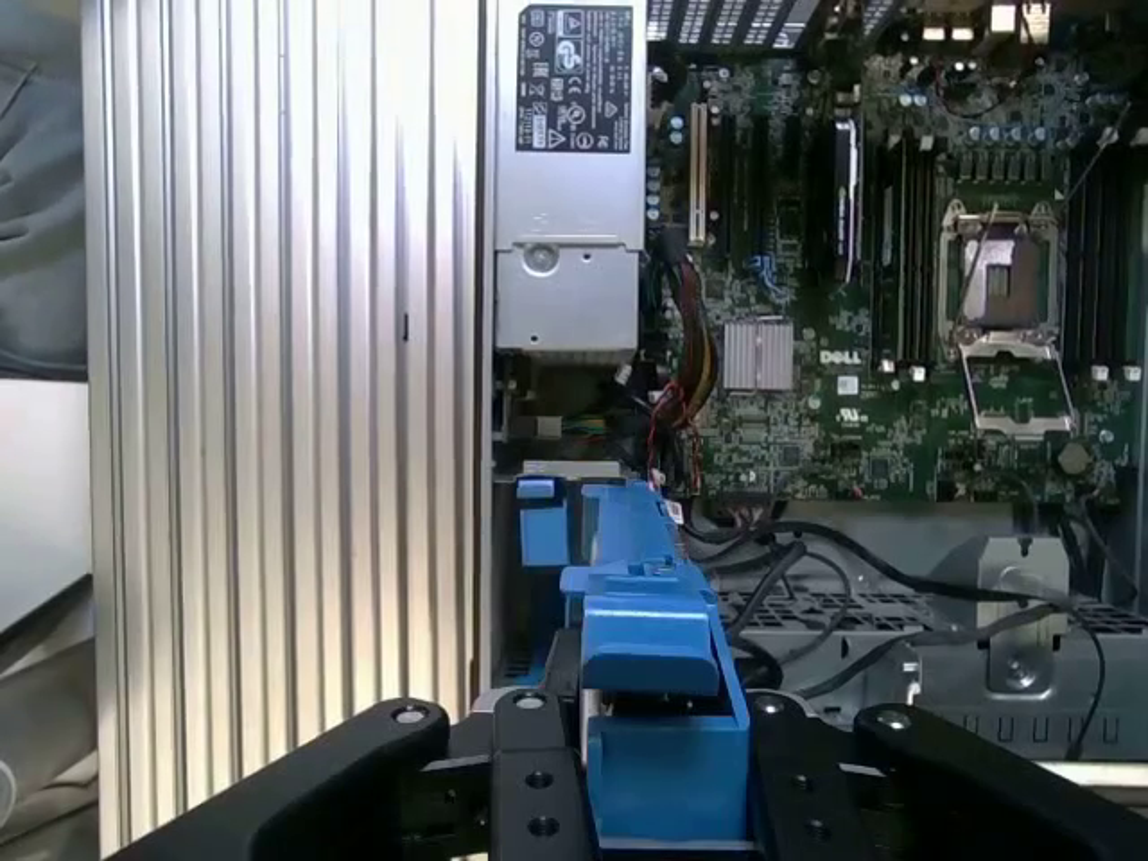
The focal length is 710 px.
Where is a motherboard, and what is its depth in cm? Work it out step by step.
Position in the image: (922, 296)
Edge pixels: (895, 54), (895, 499)
Apparent size = 499 - 54 = 445 px
Actual size ≈ 28.1 cm
Distance = focal length · actual size / apparent size = 710 · 28.1 / 445 = 44.8 cm
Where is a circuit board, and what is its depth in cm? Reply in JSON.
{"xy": [867, 420], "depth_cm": 45.6}
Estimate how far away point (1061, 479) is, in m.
0.45
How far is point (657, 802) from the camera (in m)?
0.10
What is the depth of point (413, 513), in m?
0.49
